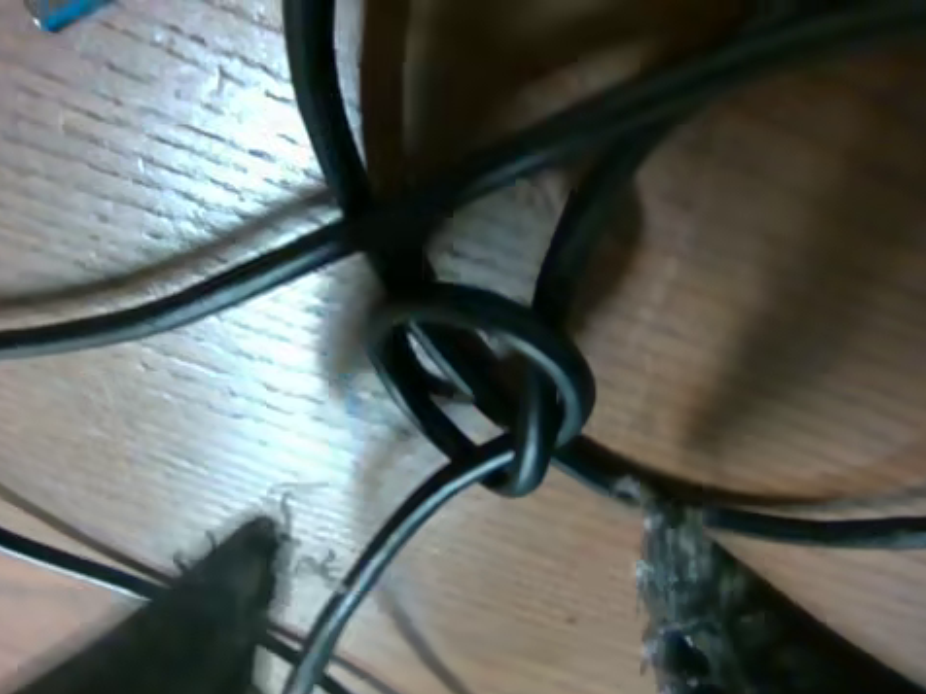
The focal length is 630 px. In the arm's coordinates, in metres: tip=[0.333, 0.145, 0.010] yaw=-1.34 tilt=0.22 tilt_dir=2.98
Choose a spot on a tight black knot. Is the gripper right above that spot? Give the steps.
Tight black knot: pixel (483, 397)
Where the gripper would land: (451, 524)
Offset right in the picture ≈ 0.005 m
Offset up in the picture ≈ 0.020 m
Picture right, in the arm's axes = (cos(yaw), sin(yaw)) = (cos(-1.34), sin(-1.34)) = (0.229, -0.973)
Picture up, in the arm's axes = (-sin(yaw), cos(yaw)) = (0.973, 0.229)
Move = offset right · picture right + offset up · picture up = 0.005 · (0.229, -0.973) + 0.020 · (0.973, 0.229) = (0.021, 0.000) m
Goal = tip + move = (0.333, 0.145) + (0.021, 0.000) = (0.354, 0.145) m
Length of the move = √(0.021² + 0.000²) = 0.021 m
Lined up (within 0.02 m)? 0.021 ≥ 0.02, so no
